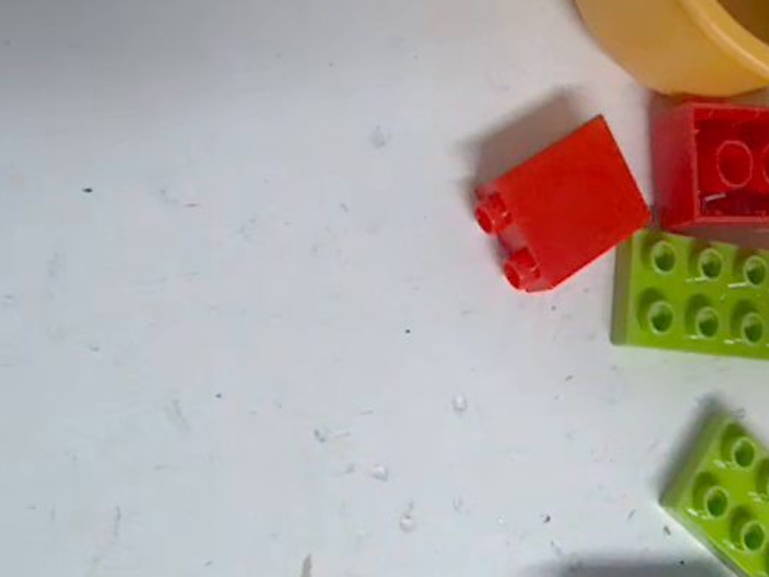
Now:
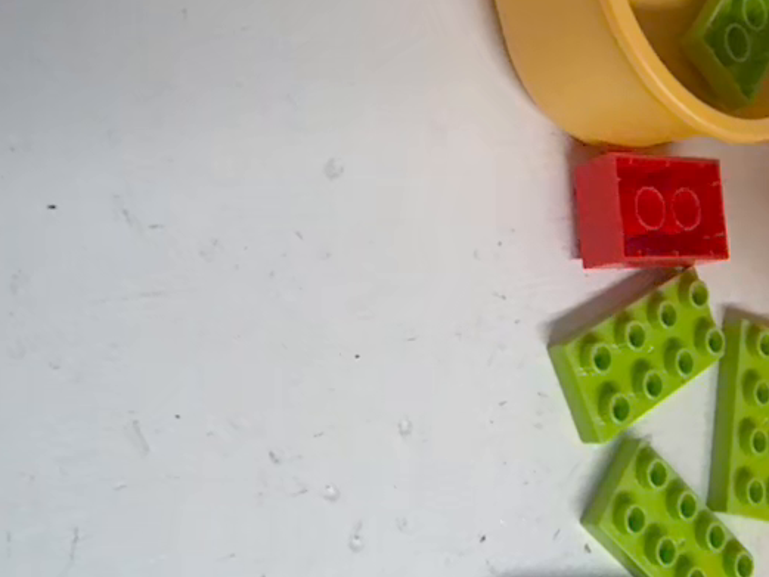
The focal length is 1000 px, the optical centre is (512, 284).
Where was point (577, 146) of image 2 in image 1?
[655, 98]
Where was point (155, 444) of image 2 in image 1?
[196, 424]
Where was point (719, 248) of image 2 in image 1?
out of view
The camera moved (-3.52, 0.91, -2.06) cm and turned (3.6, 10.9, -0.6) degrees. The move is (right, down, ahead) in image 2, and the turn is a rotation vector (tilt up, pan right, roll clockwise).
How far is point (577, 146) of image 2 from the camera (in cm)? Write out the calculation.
In image 1: (655, 98)
Lens distortion: small, but non-square pixels can throw off triangulation
Depth ~ 32.9 cm
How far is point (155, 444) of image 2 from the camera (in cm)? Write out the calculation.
In image 1: (196, 424)
Lens distortion: small, but non-square pixels can throw off triangulation
Depth ~ 24.1 cm
